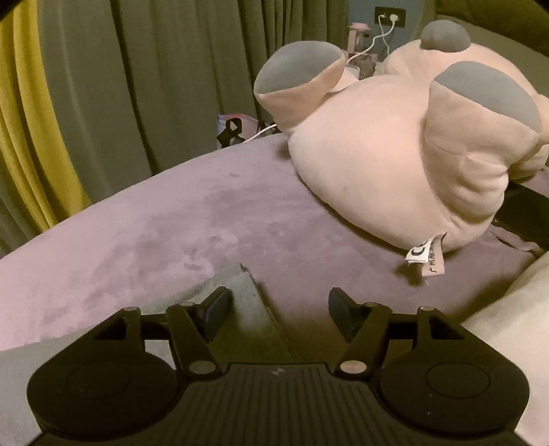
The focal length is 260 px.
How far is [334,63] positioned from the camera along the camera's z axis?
22.7cm

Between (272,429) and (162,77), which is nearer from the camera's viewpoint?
(272,429)

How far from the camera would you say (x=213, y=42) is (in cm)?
79.6

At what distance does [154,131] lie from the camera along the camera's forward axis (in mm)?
895

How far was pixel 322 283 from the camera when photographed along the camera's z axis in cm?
19.6

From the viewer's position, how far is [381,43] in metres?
0.891

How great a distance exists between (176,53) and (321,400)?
1104 mm

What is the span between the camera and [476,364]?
0.047 meters

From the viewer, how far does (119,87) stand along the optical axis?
0.686 m

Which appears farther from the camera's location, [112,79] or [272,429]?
[112,79]

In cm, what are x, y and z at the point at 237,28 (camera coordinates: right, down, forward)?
(-17.8, -84.1, 78.1)

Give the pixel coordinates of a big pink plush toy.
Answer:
(405, 165)

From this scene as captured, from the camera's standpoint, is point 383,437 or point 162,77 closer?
point 383,437

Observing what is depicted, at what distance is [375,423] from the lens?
0.124ft

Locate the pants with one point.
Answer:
(237, 302)

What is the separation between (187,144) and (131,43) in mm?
525

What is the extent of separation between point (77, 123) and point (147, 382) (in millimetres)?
1013

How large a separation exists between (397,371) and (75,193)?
107.7cm

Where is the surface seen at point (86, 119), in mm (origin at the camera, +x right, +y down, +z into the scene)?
(-721, -425, 673)
